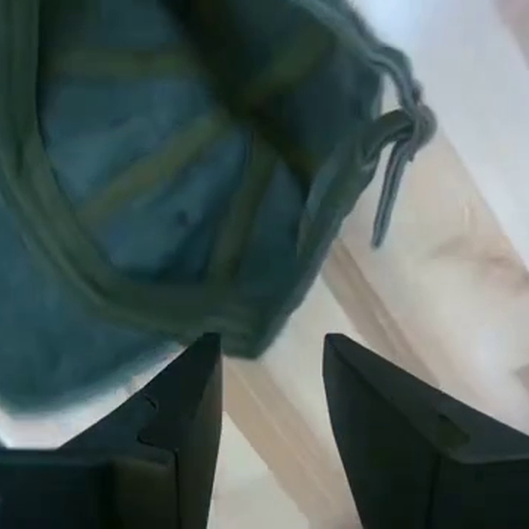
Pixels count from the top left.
the green hat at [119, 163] offset from gripper (L/R)	0.065 m to the left.
range to the green hat	0.238 m.
Image-frame vertical shift to point the jaws at the green hat	Up.
